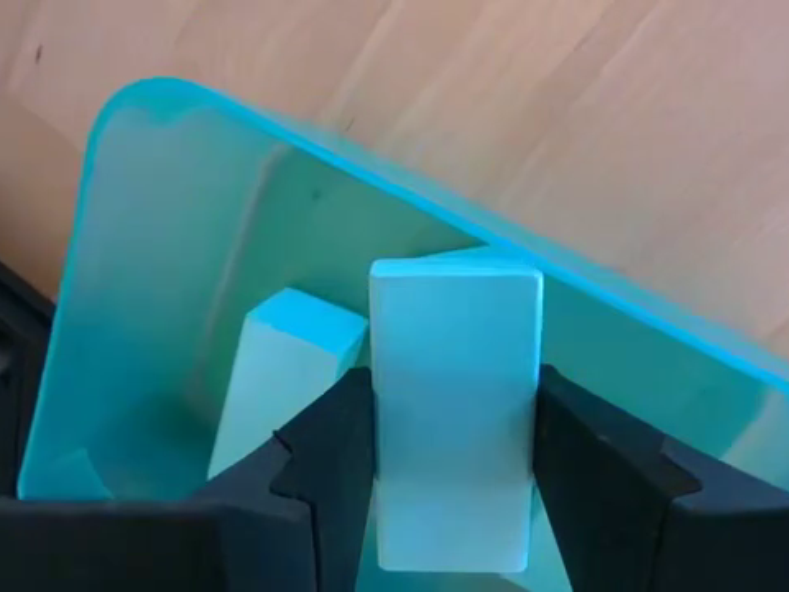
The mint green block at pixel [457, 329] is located 1.0 in from the end effector's fingertips.
